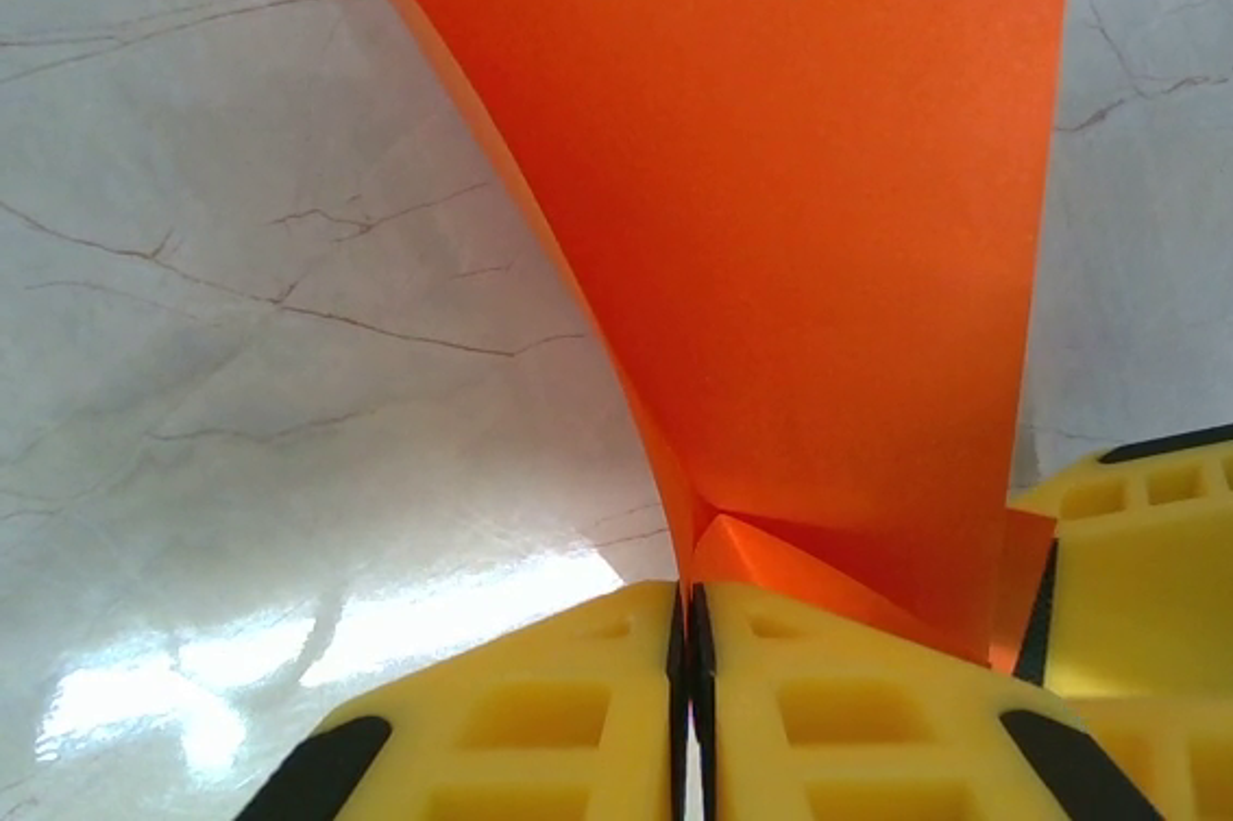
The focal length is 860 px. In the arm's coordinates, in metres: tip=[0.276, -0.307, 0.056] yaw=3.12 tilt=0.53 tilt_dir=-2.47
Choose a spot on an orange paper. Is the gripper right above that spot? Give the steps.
Orange paper: pixel (748, 14)
Where the gripper would land: (584, 510)
Gap right in the image ≈ 0.023 m
Gap up in the image ≈ 0.072 m
Image right, in the arm's axes = (cos(yaw), sin(yaw)) = (cos(3.12), sin(3.12)) = (-1.000, 0.022)
Image up, in the arm's axes = (-sin(yaw), cos(yaw)) = (-0.022, -1.000)
Move = gap right × image right + gap up × image up = 0.023 × (-1.000, 0.022) + 0.072 × (-0.022, -1.000) = (-0.025, -0.071) m
New position = tip + move = (0.276, -0.307) + (-0.025, -0.071) = (0.251, -0.378) m
Distance to move = √((-0.025)² + (-0.071)²) = 0.075 m
Lined up (within 0.02 m)? 0.075 ≥ 0.02, so no
